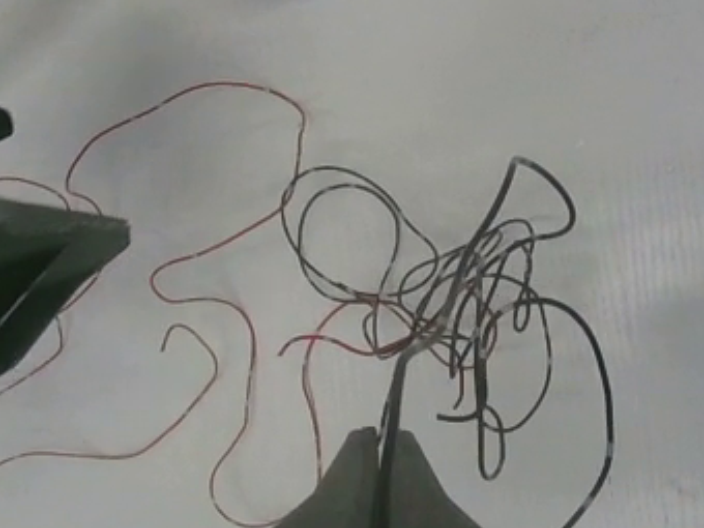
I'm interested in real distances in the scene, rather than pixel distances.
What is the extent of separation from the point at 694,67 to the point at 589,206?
6.4 cm

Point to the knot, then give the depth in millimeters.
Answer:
[454,313], 358 millimeters

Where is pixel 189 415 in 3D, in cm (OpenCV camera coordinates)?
(-8.8, 8.1, 43.0)

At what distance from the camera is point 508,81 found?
34.4 centimetres

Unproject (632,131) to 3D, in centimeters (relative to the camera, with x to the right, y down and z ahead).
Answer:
(11.1, -5.2, 31.9)

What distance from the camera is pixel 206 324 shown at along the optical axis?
42.5 cm

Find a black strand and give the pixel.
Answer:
[398, 390]

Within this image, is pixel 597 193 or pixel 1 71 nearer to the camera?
pixel 597 193

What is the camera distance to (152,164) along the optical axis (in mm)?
442

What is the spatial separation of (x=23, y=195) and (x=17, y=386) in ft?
0.374

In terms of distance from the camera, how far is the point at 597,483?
12.87 inches

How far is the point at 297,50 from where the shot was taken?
402mm

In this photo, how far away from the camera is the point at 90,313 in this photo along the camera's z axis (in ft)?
1.511

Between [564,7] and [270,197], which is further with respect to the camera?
[270,197]

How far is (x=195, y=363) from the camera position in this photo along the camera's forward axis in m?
0.429

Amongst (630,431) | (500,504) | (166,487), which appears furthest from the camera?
(166,487)

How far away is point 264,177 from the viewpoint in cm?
41.0

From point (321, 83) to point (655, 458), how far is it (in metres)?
0.229

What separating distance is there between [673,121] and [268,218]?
195 millimetres
